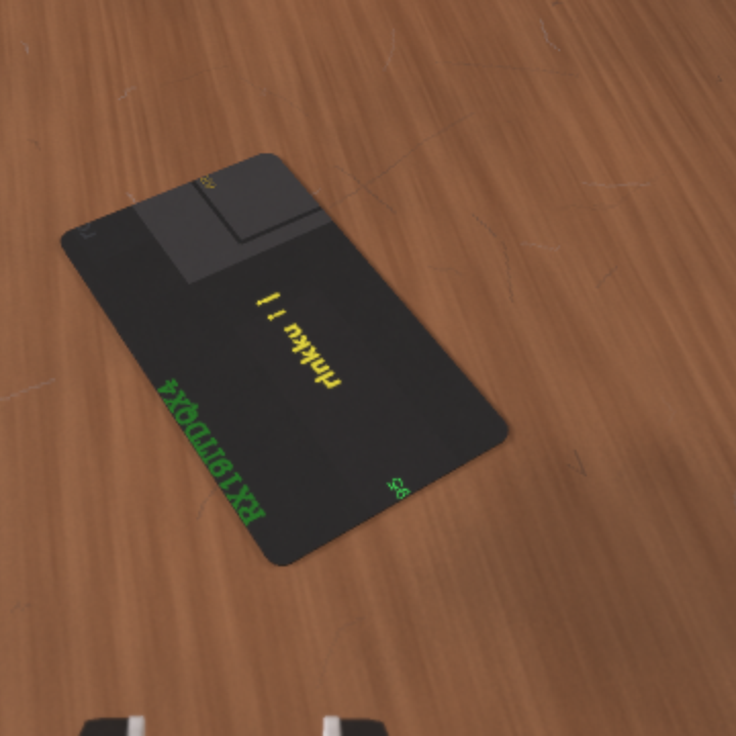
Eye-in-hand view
Operator: How far should I advance the hand so its fingertips are level with the surface at (340, 375) (centimetres)?
Robot: 10.6
Operator: How far is the card from my fingertips (centimetres)?
Robot: 10.9
Operator: Lateral shift needed to align the end effector with the surface at (340, 375) (centimetres)? Positive means left.
Robot: -2.0
